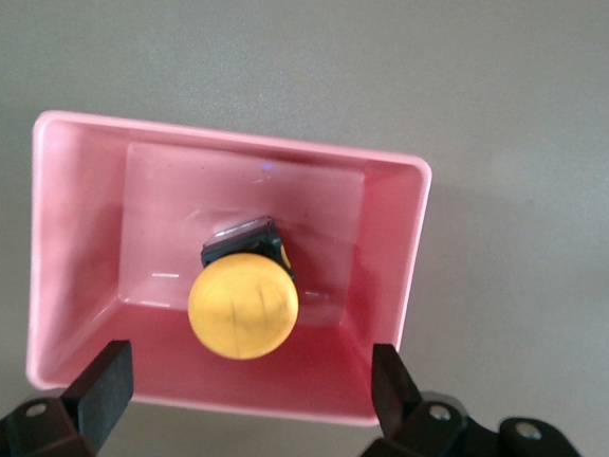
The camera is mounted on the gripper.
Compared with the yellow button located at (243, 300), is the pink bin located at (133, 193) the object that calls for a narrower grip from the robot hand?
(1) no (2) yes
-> (1) no
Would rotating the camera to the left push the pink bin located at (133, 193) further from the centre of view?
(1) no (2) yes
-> (1) no
